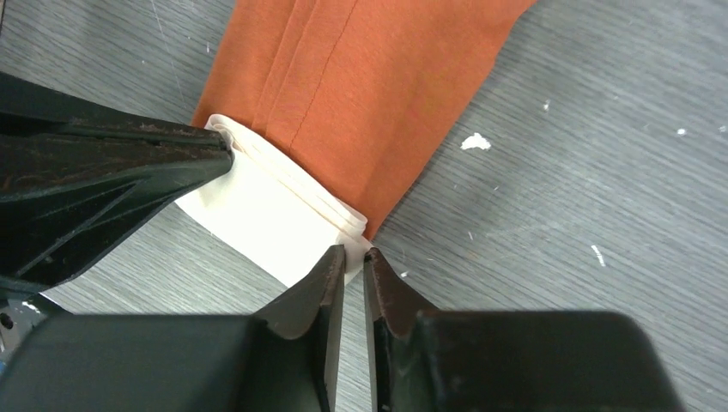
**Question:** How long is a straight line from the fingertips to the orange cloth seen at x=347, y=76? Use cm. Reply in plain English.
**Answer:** 6.9 cm.

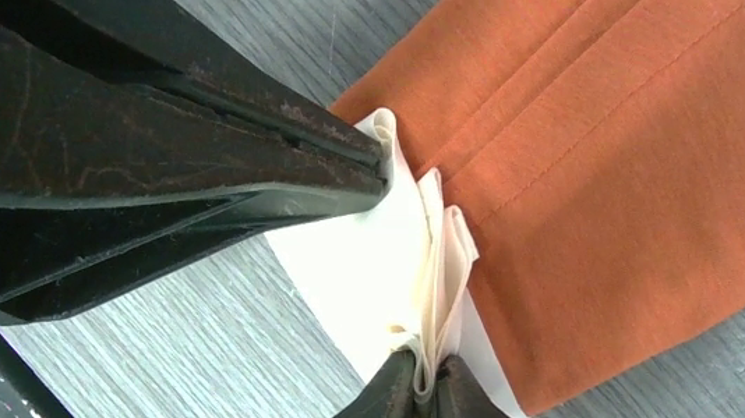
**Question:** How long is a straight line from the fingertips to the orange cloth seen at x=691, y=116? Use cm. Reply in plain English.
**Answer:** 8.2 cm.

